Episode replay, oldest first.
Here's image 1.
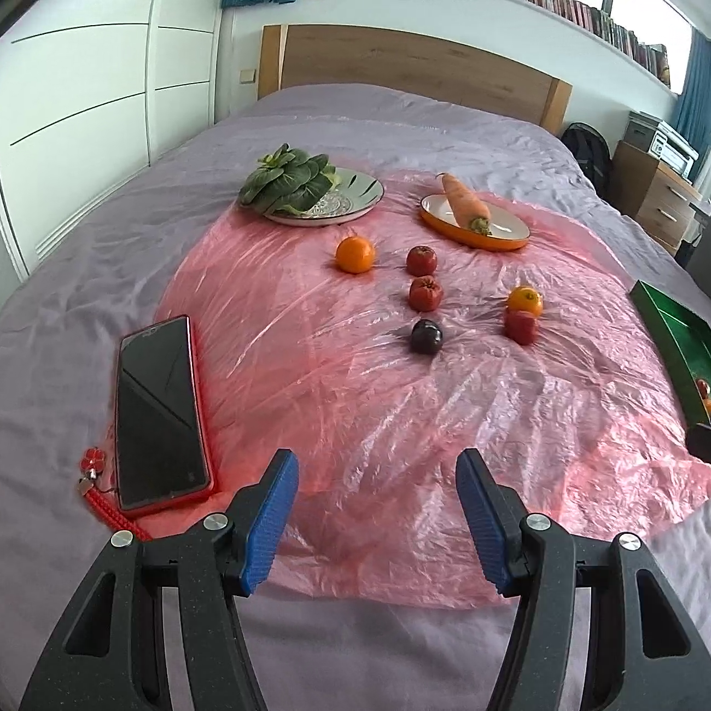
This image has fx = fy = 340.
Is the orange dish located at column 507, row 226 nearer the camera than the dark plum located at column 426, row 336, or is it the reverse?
The dark plum
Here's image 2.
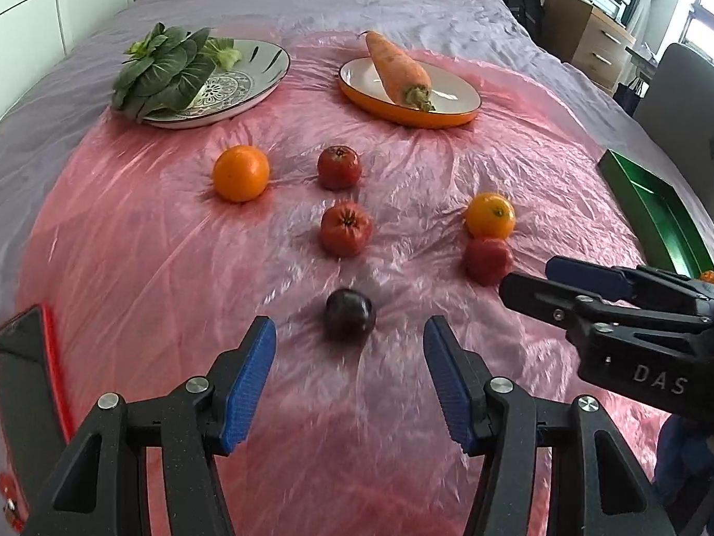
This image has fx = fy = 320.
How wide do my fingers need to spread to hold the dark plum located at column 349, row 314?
Around 27 millimeters
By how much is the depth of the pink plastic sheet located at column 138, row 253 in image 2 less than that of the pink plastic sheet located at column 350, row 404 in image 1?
50 millimeters
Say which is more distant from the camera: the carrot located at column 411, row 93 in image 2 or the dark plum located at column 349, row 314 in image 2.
The carrot
